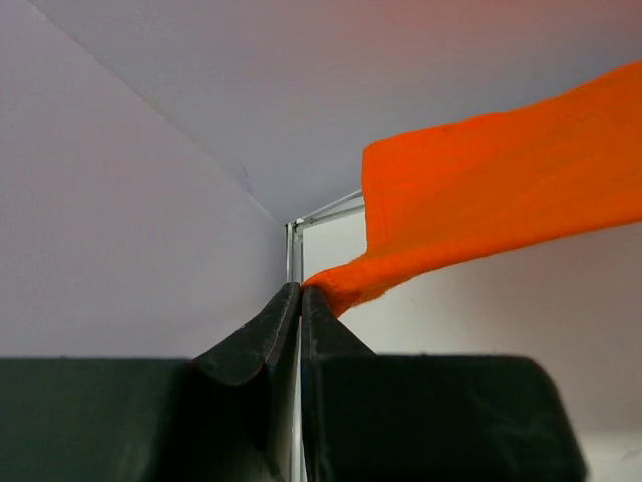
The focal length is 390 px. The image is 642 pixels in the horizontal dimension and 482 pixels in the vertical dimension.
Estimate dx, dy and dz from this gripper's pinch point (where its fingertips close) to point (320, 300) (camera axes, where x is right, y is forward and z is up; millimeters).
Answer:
(7, -26, 0)

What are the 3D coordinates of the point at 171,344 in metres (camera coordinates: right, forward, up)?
(-0.182, 0.487, -0.122)

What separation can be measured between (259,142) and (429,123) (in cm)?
26.2

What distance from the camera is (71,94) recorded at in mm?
442

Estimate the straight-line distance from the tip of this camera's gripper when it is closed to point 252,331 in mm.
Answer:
54

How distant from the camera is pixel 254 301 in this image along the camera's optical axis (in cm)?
67.4

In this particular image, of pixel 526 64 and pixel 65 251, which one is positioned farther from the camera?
pixel 526 64

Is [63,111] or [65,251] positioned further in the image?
[63,111]

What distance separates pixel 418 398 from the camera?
0.107ft

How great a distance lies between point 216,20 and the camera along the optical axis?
44.3 centimetres

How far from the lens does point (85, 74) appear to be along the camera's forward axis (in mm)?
466

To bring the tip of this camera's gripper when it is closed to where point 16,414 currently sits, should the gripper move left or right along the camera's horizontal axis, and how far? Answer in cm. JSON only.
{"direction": "left", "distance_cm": 1.9}

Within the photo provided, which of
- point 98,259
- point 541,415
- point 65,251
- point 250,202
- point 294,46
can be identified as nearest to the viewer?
point 541,415

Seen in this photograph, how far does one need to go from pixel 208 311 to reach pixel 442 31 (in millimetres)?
475

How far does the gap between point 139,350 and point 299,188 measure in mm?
393

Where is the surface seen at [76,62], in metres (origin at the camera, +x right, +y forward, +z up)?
(-0.284, 0.458, 0.218)

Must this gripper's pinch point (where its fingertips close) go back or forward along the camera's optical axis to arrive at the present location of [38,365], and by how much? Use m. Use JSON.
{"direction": "back", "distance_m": 0.115}

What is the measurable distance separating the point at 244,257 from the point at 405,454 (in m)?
0.666

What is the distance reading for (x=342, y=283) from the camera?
0.153 meters

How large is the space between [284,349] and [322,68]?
485mm

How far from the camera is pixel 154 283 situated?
1.598 feet

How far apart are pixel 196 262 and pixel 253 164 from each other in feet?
0.653

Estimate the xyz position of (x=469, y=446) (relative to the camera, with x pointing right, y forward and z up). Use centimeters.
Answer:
(1.2, 3.0, -1.5)

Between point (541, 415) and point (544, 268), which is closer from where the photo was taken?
point (541, 415)

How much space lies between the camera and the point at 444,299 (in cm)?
59.0

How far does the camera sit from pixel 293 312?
0.113 meters

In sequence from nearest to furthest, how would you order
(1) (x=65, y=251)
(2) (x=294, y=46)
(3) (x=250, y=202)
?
(1) (x=65, y=251) → (2) (x=294, y=46) → (3) (x=250, y=202)
